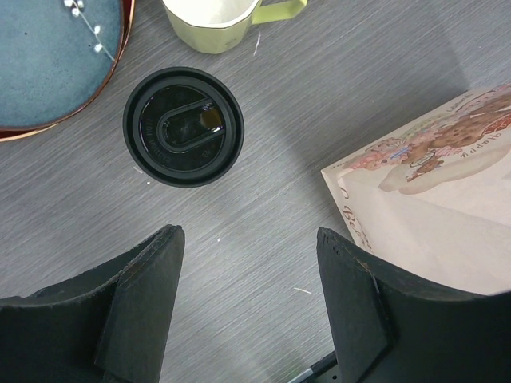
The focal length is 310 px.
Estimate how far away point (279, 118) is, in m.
0.351
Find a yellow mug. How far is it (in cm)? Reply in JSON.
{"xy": [211, 25], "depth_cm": 22.1}
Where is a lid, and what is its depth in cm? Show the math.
Location: (184, 119)
Opposite edges: (124, 127), (243, 127)
Size in the image = 243 − 124 = 119 px
Physical size ≈ 8.6 cm
Distance from the camera = focal length × physical size ÷ size in the image = 310 × 8.6 ÷ 119 = 22.4 cm
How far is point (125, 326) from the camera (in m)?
0.083
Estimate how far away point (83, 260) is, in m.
0.350
